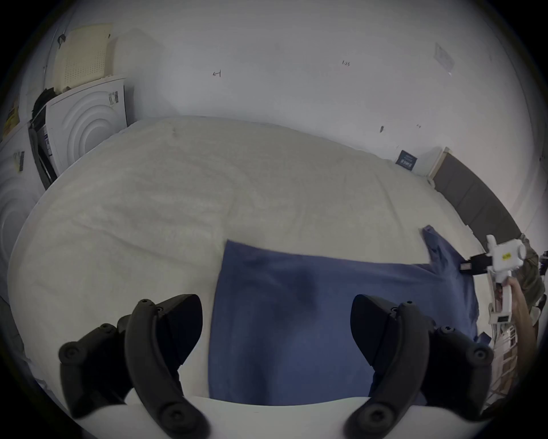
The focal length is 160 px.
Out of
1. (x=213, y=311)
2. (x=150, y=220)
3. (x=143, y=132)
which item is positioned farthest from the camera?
(x=143, y=132)

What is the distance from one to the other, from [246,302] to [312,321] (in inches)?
3.01

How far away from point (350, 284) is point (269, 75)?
921 mm

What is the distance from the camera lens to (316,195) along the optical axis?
12.74 inches

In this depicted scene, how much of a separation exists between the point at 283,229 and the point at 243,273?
9.2cm

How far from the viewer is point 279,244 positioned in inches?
8.78

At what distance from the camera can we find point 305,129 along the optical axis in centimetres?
79.4

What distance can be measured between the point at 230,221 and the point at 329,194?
22.1cm

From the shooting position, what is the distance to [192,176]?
0.291 meters

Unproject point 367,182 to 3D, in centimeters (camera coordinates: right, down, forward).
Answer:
(29.3, -11.8, 45.0)

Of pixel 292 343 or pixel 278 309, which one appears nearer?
pixel 292 343

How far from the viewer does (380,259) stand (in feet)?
0.786

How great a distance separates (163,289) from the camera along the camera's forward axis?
0.481ft

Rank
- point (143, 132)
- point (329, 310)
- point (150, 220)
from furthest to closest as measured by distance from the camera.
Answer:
point (143, 132), point (150, 220), point (329, 310)

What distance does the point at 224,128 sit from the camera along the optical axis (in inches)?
21.92

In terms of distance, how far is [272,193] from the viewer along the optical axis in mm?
298

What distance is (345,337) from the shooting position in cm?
14.6

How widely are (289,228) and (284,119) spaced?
75.7cm

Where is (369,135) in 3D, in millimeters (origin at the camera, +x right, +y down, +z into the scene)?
(564, -501, 773)

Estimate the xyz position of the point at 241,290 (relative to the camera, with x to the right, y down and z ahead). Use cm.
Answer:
(-3.7, 7.9, 16.8)

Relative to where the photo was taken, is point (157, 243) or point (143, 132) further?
point (143, 132)

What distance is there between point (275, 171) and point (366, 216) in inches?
8.91

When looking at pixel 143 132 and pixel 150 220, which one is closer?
pixel 150 220
